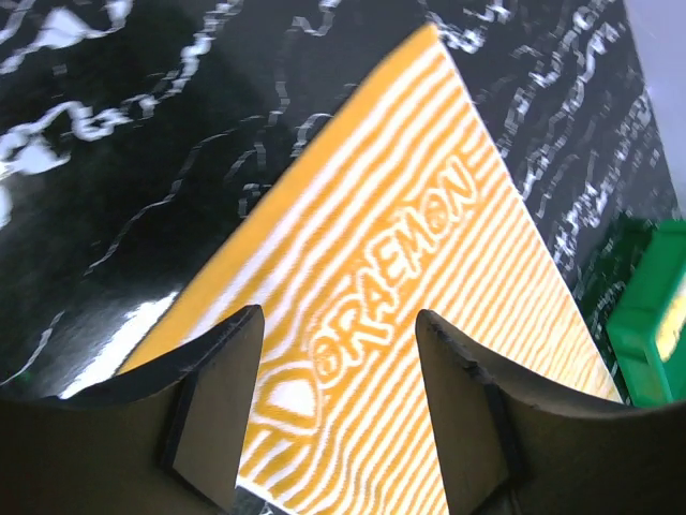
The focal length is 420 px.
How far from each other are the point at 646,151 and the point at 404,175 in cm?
46.0

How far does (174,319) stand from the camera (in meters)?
0.241

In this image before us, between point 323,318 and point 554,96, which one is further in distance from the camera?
point 554,96

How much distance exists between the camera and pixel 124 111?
21.4 centimetres

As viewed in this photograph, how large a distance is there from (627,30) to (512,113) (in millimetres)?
256

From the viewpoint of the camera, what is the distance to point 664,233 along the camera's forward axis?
59.7 cm

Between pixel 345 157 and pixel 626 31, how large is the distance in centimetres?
45.2

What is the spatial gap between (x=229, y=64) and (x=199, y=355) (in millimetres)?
203

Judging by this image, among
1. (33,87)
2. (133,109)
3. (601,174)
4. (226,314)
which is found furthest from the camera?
(601,174)

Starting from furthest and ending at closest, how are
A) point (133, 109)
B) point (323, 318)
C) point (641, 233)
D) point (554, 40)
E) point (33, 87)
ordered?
point (641, 233)
point (554, 40)
point (323, 318)
point (133, 109)
point (33, 87)

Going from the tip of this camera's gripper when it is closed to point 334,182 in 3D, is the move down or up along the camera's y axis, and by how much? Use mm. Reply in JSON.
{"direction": "up", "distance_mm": 74}

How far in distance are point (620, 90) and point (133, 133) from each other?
21.98 inches

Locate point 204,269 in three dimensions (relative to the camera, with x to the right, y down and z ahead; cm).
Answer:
(-8.3, 0.5, 24.7)

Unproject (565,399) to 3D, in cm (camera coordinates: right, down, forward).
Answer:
(3.7, 2.3, 6.9)

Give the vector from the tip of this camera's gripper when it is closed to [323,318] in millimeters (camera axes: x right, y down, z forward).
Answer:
(-13, 21, 148)

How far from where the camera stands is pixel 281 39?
0.842 feet

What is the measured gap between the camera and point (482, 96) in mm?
368

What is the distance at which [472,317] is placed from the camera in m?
0.390

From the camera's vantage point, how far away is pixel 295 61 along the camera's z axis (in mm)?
264

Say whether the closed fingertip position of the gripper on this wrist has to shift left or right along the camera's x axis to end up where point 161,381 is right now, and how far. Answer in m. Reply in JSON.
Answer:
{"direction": "left", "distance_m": 0.032}

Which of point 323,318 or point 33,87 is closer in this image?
point 33,87

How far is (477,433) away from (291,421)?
233 millimetres

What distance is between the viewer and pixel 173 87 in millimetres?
225

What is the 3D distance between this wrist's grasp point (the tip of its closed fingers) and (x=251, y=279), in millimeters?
129

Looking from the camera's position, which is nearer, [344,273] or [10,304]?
[10,304]

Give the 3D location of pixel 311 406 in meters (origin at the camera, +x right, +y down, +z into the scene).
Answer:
(-0.024, 0.105, 0.302)

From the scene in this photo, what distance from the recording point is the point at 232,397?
109 mm
